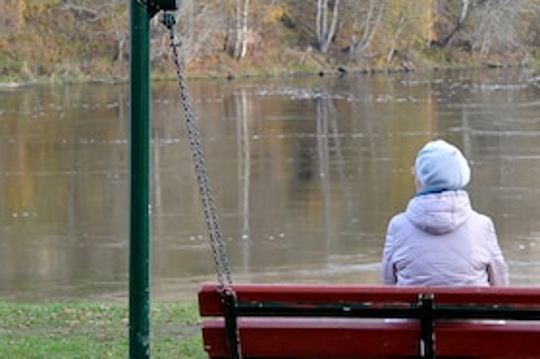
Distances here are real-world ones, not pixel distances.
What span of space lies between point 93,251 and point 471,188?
5552mm

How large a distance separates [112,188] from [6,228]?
9.43ft

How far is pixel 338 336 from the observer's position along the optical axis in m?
5.16

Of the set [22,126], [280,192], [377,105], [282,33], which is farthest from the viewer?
[282,33]

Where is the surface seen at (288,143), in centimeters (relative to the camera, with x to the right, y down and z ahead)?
(28, -54, 2222)

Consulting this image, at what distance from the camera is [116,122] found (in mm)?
26109

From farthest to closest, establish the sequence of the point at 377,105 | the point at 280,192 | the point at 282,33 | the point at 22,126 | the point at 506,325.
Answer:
the point at 282,33 → the point at 377,105 → the point at 22,126 → the point at 280,192 → the point at 506,325

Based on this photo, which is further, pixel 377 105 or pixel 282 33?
pixel 282 33

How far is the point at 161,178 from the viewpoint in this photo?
18.5 meters

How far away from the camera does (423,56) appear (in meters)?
46.3

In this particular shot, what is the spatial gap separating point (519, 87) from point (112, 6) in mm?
11320

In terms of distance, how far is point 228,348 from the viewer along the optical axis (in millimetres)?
5301

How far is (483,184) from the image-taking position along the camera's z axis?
17.6 m

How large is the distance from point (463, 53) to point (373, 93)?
14731 millimetres

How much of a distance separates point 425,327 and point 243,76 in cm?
3570

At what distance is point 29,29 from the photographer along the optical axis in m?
39.2

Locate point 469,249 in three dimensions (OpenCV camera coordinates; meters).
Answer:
(0.72, 0.26, 5.36)

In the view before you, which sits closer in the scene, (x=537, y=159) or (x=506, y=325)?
(x=506, y=325)

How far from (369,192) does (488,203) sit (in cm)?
159

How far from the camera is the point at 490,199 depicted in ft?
53.4

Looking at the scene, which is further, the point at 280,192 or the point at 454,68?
the point at 454,68

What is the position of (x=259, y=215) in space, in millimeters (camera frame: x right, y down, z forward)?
(-109, 370, 15432)

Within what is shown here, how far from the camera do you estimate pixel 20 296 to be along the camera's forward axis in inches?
448
